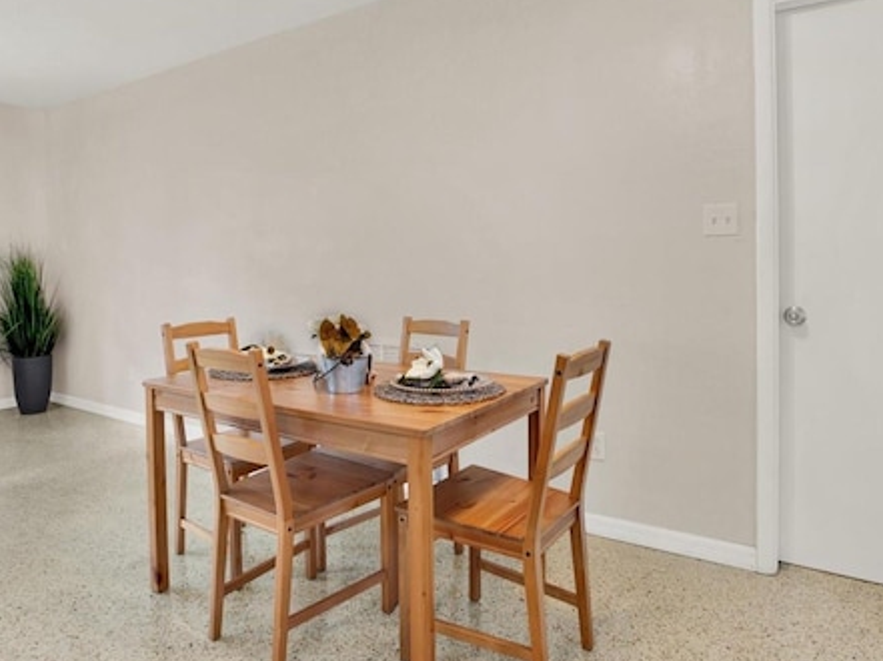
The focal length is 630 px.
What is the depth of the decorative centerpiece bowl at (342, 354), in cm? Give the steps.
Edge pixels: (342, 313), (342, 393)
True size ≈ 25.2 cm
Size in pixels = 393 - 313 = 80 px
Distance = focal length * true size / size in pixels = 630 * 25.2 / 80 = 198.4 cm
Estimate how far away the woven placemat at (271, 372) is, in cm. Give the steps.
Edge pixels: (210, 377), (317, 368)
True size ≈ 38.3 cm
Size in pixels = sqrt((317 - 210)^2 + (377 - 368)^2) = 107 px
Distance = focal length * true size / size in pixels = 630 * 38.3 / 107 = 225.5 cm
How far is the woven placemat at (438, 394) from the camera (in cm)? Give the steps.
Edge pixels: (374, 395), (504, 391)
True size ≈ 38.3 cm
Size in pixels = sqrt((504 - 374)^2 + (395 - 391)^2) = 130 px
Distance = focal length * true size / size in pixels = 630 * 38.3 / 130 = 185.6 cm
